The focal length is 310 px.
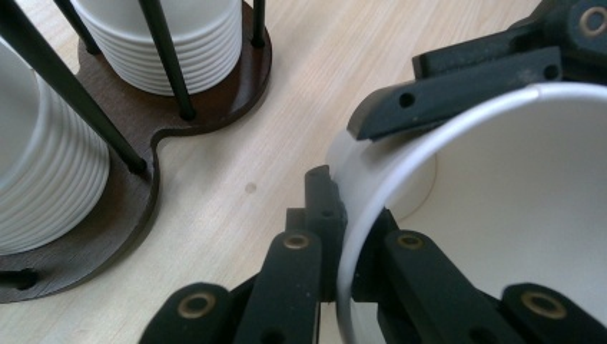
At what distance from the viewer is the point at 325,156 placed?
0.189m

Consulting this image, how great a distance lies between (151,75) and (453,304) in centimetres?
15.8

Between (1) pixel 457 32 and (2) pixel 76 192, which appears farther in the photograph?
(1) pixel 457 32

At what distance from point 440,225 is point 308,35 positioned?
0.498ft

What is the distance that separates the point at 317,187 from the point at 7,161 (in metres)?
0.095

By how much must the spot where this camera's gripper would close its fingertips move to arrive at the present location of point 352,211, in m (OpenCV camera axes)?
(0.003, 0.002, -0.036)

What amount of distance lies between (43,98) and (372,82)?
17.8cm

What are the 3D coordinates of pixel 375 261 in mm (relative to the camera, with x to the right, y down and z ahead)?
(17, 22, 75)

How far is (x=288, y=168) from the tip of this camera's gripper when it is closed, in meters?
0.073

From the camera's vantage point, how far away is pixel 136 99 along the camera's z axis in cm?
16.7

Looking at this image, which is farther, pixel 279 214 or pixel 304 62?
pixel 304 62

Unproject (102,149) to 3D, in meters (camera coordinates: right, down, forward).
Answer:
(-0.095, -0.011, 0.146)

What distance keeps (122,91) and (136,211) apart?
0.067 m

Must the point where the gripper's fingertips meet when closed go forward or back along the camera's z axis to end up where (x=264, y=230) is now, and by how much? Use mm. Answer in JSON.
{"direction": "forward", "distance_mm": 56}

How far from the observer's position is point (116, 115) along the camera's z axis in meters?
0.162

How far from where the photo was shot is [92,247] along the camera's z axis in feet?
0.465

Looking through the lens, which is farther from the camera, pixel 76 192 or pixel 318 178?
pixel 76 192

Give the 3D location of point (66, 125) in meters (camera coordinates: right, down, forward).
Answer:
(-0.090, -0.018, 0.116)

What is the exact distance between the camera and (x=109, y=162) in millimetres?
153

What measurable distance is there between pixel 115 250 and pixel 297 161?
103 mm

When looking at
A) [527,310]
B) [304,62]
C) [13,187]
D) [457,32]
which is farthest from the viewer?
[457,32]

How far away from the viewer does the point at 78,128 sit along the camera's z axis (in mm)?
125

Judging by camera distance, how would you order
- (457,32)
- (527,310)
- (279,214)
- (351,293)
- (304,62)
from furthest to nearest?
(457,32)
(304,62)
(279,214)
(351,293)
(527,310)

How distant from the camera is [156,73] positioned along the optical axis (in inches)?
5.94

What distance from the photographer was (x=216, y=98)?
0.581 ft

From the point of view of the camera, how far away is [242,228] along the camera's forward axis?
0.168 metres

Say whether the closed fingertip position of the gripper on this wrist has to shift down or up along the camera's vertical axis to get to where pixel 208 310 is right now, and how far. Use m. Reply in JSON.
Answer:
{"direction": "down", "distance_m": 0.017}
